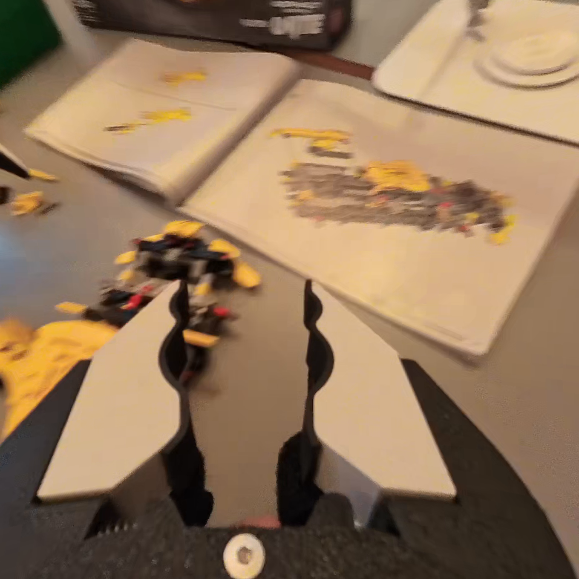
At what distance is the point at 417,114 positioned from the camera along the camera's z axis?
13.11 inches

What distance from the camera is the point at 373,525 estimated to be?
64mm

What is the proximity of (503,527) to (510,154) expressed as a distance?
1.010 ft

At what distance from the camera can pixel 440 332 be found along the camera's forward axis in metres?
0.23

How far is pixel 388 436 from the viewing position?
7.2 cm

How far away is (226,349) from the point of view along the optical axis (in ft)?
0.78

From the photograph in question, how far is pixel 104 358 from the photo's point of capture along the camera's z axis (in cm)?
8.6

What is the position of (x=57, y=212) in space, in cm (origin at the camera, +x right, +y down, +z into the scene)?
(-23.3, -7.4, 32.6)

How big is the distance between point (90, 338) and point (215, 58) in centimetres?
36.5

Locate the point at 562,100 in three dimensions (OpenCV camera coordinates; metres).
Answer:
(0.213, -0.146, 0.319)

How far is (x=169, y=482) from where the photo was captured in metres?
0.07

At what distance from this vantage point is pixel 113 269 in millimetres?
284

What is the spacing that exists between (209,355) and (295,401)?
6.9 cm

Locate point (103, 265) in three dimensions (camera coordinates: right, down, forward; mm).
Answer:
(-165, -18, 287)

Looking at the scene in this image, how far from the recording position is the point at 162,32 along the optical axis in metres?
0.46

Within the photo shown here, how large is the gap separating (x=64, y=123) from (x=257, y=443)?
16.61 inches
